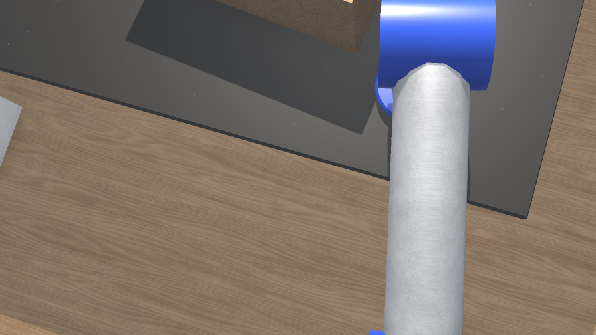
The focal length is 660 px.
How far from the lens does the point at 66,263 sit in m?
2.145

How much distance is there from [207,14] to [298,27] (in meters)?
0.182

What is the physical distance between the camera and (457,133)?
628mm

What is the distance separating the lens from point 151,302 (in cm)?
208.9

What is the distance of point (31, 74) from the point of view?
4.097ft

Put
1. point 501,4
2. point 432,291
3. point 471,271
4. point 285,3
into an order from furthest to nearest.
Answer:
point 471,271 > point 501,4 > point 285,3 > point 432,291

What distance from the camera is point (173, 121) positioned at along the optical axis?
7.162 ft

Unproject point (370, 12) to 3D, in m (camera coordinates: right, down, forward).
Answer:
(0.125, -0.270, 1.141)

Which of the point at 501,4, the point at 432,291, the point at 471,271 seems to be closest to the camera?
the point at 432,291

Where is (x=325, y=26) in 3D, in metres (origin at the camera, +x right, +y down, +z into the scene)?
(0.047, -0.239, 1.108)

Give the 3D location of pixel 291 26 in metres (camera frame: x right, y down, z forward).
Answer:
(-0.013, -0.256, 1.186)

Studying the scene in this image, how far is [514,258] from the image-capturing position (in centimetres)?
197.9

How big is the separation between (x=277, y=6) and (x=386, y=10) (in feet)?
1.695

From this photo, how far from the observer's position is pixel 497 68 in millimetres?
1143

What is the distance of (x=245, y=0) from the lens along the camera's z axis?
115.5cm

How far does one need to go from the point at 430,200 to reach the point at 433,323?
0.114 meters

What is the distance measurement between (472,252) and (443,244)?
1.447 m

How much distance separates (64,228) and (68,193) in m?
0.117

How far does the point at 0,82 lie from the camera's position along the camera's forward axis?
228.4 centimetres

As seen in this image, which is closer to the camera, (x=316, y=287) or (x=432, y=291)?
(x=432, y=291)

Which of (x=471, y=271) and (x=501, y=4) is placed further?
(x=471, y=271)

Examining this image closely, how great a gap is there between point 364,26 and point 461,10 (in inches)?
20.87

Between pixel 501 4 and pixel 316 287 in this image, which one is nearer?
pixel 501 4
